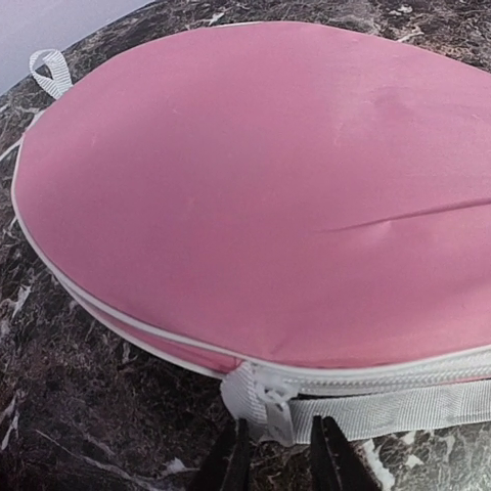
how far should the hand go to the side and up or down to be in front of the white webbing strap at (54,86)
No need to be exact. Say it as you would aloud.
left eighteen centimetres; up eleven centimetres
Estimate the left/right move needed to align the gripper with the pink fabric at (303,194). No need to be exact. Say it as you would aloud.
right one centimetre
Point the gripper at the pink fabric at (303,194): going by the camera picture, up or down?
up
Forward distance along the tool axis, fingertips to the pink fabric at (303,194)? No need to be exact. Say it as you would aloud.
nine centimetres
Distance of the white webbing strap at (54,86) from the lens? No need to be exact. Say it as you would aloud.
twenty-three centimetres
